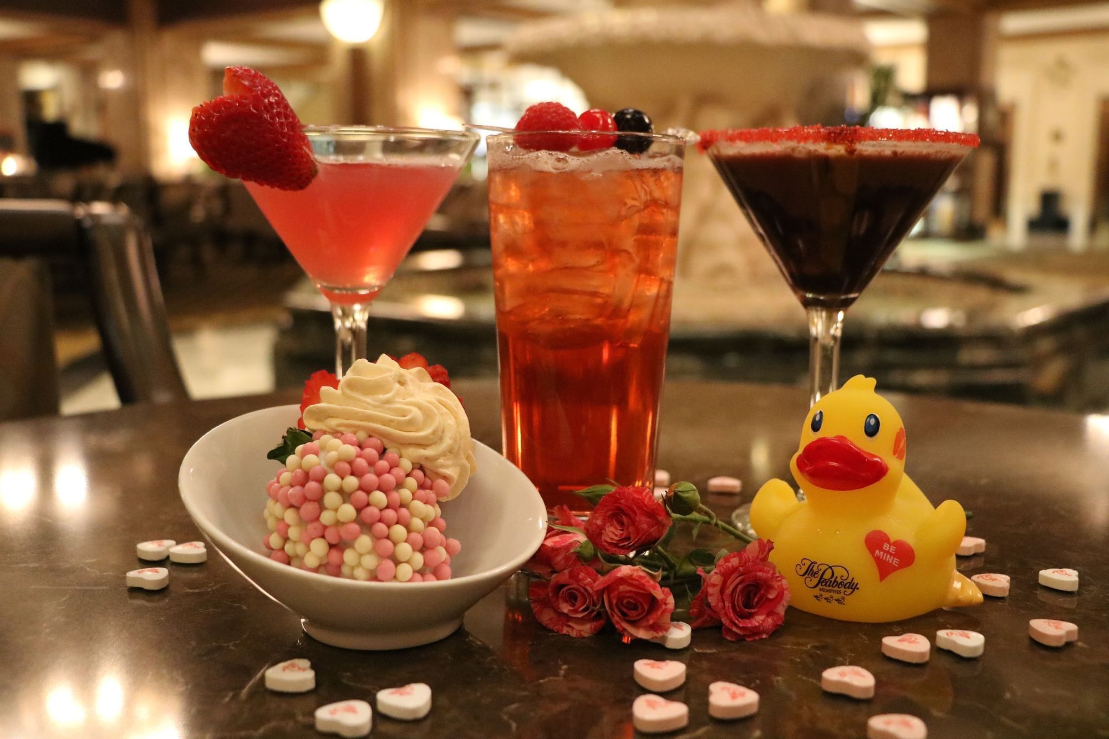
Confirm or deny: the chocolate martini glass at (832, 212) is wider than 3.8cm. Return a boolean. True
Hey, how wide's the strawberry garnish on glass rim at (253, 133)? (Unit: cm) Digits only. 3.9
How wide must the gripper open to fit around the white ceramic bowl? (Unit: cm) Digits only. 11.4
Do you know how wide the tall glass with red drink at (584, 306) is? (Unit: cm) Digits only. 6.9
